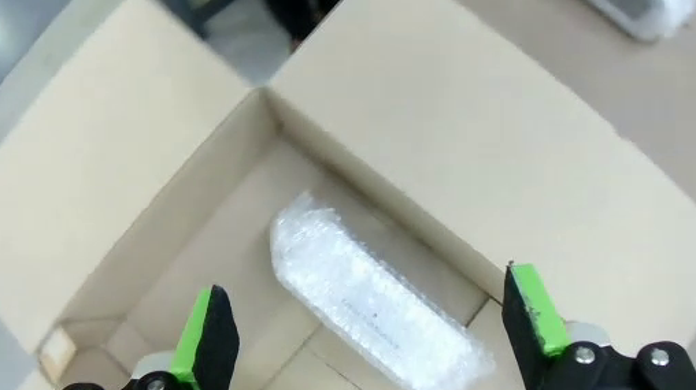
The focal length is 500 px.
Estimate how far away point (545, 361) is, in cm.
9.7
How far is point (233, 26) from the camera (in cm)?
141.3
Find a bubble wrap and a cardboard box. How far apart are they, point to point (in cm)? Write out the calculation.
Bubble wrap: at (424, 351), depth ≈ 29.9 cm
Cardboard box: at (134, 190), depth ≈ 29.5 cm
Difference in the image plane ≈ 21.1 cm
Depth difference = 29.9 - 29.5 = 0.4 cm
Total distance = sqrt(difference in the image plane^2 + depth difference^2) = sqrt(21.1^2 + 0.4^2) = 21.1 cm
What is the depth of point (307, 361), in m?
0.370
